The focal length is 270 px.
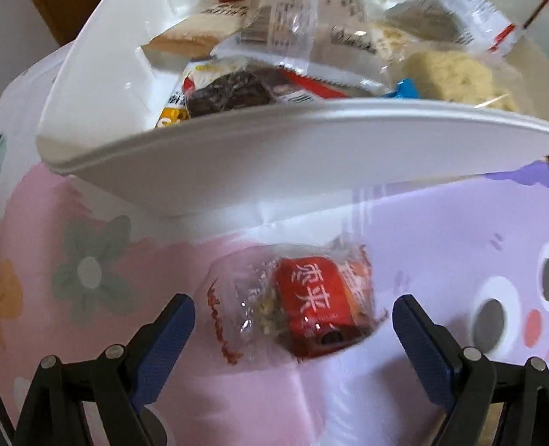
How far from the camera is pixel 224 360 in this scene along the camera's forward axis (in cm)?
12.0

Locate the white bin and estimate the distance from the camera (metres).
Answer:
(292,149), 0.078 metres

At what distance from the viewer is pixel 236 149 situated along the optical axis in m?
0.072

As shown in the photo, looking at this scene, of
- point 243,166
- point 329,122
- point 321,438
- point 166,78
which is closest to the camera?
point 329,122

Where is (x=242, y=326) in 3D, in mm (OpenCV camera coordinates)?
(-16, 51, 125)

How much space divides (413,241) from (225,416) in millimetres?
143

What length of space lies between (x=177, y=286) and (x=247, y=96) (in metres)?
0.101

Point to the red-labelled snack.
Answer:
[316, 307]

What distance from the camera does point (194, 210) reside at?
0.428 ft

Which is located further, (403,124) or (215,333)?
(215,333)

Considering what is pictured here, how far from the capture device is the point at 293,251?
0.135 metres

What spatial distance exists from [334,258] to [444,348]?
76 millimetres

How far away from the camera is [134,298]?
0.415 feet

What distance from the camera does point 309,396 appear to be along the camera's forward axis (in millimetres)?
116

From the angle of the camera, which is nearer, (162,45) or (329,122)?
(329,122)

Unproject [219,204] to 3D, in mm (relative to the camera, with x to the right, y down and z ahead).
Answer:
(-28, -9, 130)

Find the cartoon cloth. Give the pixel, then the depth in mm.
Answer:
[443, 235], 138 mm

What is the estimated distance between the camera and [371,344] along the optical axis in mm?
123

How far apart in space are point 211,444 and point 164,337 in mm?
87

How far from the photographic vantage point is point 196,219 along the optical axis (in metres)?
0.138
